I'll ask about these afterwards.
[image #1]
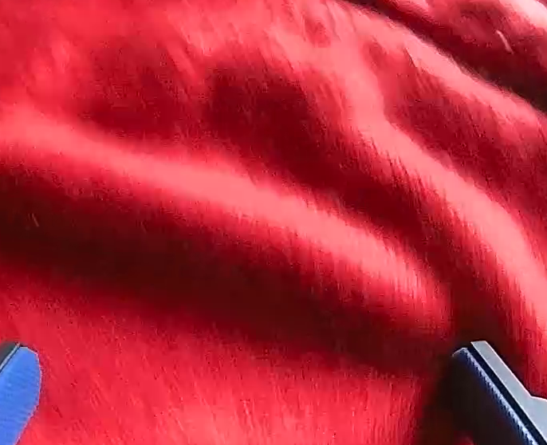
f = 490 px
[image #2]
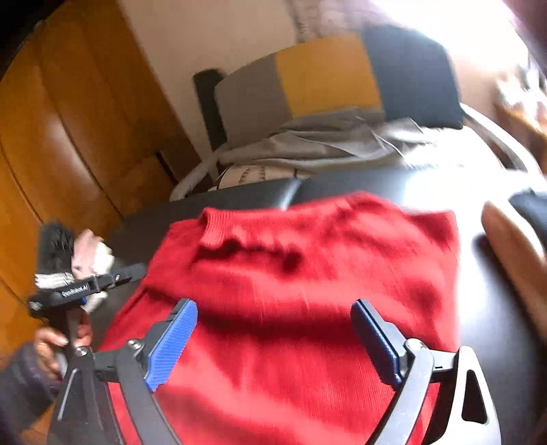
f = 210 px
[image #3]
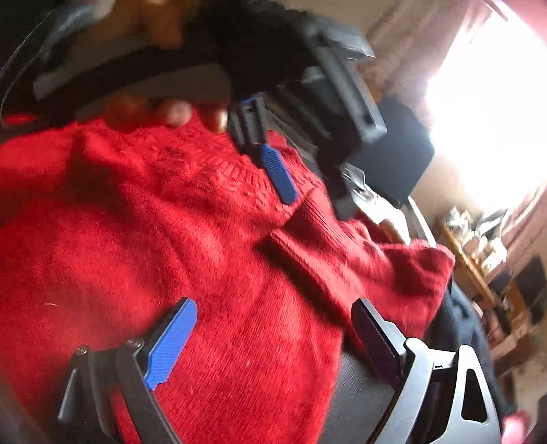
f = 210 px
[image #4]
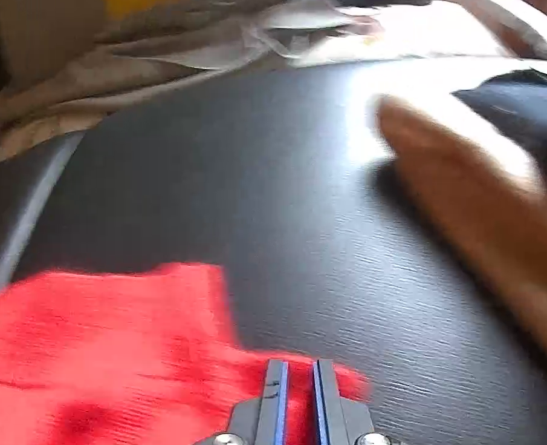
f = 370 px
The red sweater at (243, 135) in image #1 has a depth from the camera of 14 cm.
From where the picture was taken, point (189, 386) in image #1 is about 11 cm away.
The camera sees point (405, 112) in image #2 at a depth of 57 cm.
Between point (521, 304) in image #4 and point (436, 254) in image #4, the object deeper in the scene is point (436, 254) in image #4.
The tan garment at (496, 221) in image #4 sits 15 cm from the camera.
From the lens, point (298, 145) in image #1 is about 14 cm away.
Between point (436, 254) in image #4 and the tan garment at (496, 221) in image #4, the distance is 4 cm.
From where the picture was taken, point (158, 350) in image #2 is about 6 cm away.
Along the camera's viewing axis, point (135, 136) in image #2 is 96 cm out.
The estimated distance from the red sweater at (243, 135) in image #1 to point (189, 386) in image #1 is 7 cm.
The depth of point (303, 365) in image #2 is 15 cm.
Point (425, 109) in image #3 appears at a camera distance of 65 cm.
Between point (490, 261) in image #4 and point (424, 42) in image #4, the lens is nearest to point (490, 261) in image #4.
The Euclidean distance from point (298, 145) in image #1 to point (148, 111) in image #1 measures 5 cm.
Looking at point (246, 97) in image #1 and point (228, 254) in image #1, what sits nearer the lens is point (228, 254) in image #1.
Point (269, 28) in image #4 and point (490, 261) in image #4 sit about 64 cm from each other.
